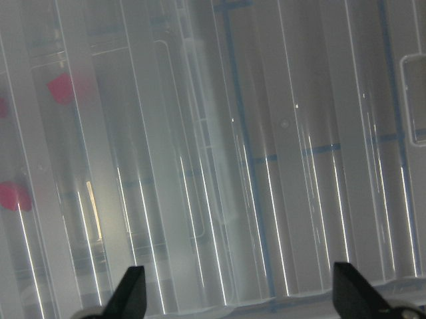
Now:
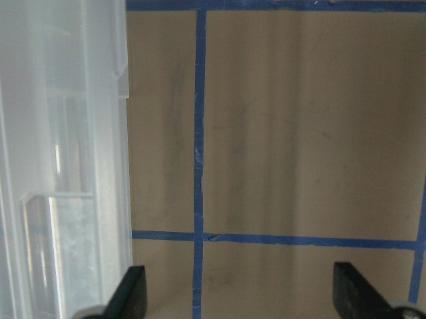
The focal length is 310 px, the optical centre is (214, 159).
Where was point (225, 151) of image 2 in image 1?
[257, 98]
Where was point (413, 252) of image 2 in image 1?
[396, 141]
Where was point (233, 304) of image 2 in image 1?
[283, 207]
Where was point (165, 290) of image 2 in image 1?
[234, 208]
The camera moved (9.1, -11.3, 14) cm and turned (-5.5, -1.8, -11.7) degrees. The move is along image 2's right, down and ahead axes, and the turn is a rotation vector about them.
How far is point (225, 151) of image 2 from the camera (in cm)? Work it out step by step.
Match in image 1: (257, 98)
Lens distortion: small
With the camera's turn undone = (257, 98) rotated by (5.5, 1.8, 11.7) degrees = (283, 78)
Disparity in y = 78 - 151 = -73 px
Pixels from centre = 78 - 159 = -81 px
Depth = (focal length · move down - pixels from centre · move ahead) / disparity = (310 · (-11.3) - (-81) · 14) / (-73) = (-3503 - (-1134)) / (-73) = -2369 / (-73) = 32.5 cm
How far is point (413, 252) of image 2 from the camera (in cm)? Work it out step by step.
Match in image 1: (396, 141)
Lens distortion: small
With the camera's turn undone = (396, 141) rotated by (5.5, 1.8, 11.7) degrees = (413, 150)
Disparity in y = 150 - 252 = -102 px
Pixels from centre = 150 - 159 = -9 px
Depth = (focal length · move down - pixels from centre · move ahead) / disparity = (310 · (-11.3) - (-9) · 14) / (-102) = (-3503 - (-126)) / (-102) = -3377 / (-102) = 33.1 cm
